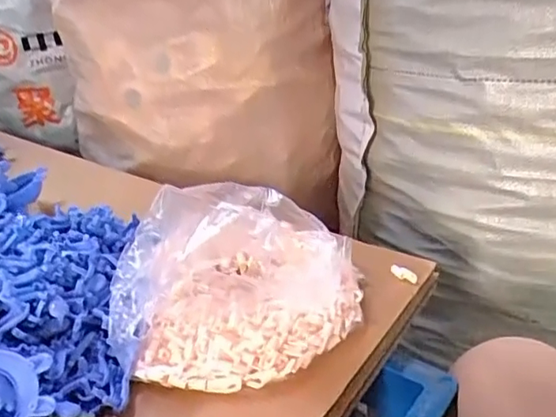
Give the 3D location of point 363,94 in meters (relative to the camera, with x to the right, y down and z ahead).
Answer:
(0.099, -0.132, 0.660)

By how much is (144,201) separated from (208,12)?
0.868 ft

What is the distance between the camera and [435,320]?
708 mm

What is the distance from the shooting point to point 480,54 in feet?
1.693

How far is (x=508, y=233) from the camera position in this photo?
1.937 feet

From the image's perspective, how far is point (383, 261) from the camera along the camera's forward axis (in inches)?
20.68

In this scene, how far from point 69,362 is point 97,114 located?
0.504 metres

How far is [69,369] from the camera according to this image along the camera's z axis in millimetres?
412

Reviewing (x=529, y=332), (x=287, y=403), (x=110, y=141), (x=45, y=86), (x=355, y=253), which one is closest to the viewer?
(x=287, y=403)

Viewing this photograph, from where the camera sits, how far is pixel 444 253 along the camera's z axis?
64.5 centimetres

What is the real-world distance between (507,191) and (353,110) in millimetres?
217

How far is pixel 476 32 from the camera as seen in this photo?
1.634 feet

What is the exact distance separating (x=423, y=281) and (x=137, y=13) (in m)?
0.536

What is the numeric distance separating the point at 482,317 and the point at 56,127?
32.39 inches

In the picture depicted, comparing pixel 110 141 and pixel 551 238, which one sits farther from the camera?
pixel 110 141

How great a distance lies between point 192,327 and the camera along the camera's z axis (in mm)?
427

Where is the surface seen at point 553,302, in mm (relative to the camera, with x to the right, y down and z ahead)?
(294, 101, 608)

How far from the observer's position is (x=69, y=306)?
1.445ft

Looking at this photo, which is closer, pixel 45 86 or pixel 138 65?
pixel 138 65

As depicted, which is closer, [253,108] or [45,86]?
[253,108]

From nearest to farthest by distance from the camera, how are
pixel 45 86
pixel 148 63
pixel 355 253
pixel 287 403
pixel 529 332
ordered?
pixel 287 403
pixel 355 253
pixel 529 332
pixel 148 63
pixel 45 86

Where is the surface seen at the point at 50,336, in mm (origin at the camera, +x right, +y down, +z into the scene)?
(-172, 96, 431)

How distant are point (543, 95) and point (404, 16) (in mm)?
152
